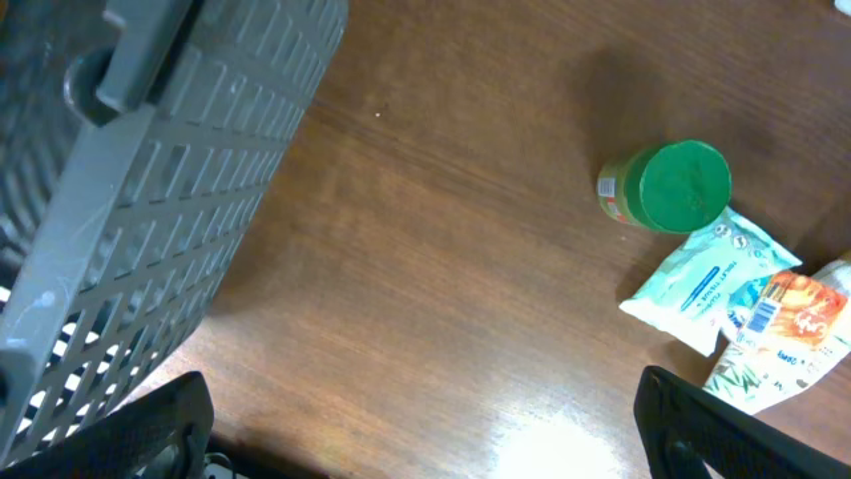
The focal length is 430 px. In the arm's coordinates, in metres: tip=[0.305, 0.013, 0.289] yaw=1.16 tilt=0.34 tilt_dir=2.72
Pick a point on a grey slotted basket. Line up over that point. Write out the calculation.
Grey slotted basket: pixel (166, 170)
Where the gripper would land: (425, 241)
Error right in the image ≈ -0.104 m
Error up in the image ≈ 0.052 m
Image right, in the arm's axes = (cos(yaw), sin(yaw)) = (cos(1.16), sin(1.16)) = (0.399, 0.917)
Image up, in the arm's axes = (-sin(yaw), cos(yaw)) = (-0.917, 0.399)
Move = error right × image right + error up × image up = -0.104 × (0.399, 0.917) + 0.052 × (-0.917, 0.399) = (-0.089, -0.075) m
Target = tip + move = (0.305, 0.013) + (-0.089, -0.075) = (0.216, -0.062) m
Distance to move = √((-0.089)² + (-0.075)²) = 0.116 m
Already lined up (within 0.02 m)? 0.116 ≥ 0.02, so no
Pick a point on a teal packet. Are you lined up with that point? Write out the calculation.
Teal packet: pixel (728, 254)
Where the gripper would land: (425, 241)
Error right in the image ≈ 0.245 m
Error up in the image ≈ -0.004 m
Image right, in the arm's axes = (cos(yaw), sin(yaw)) = (cos(1.16), sin(1.16)) = (0.399, 0.917)
Image up, in the arm's axes = (-sin(yaw), cos(yaw)) = (-0.917, 0.399)
Move = error right × image right + error up × image up = 0.245 × (0.399, 0.917) + (-0.004) × (-0.917, 0.399) = (0.101, 0.223) m
Target = tip + move = (0.305, 0.013) + (0.101, 0.223) = (0.406, 0.236) m
Distance to move = √(0.101² + 0.223²) = 0.245 m
Lined up (within 0.02 m)? 0.245 ≥ 0.02, so no
